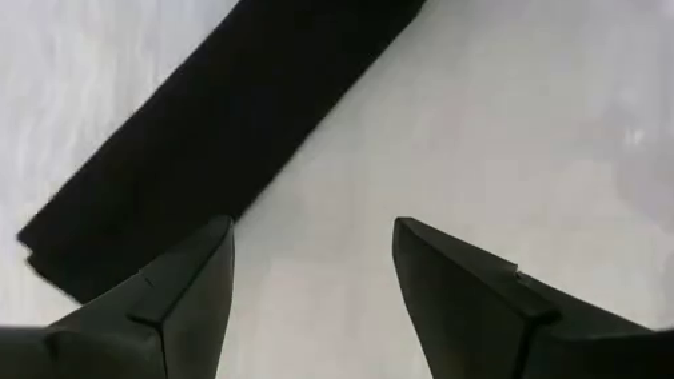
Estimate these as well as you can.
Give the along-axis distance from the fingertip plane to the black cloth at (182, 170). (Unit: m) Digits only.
0.091

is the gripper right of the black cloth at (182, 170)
Yes.

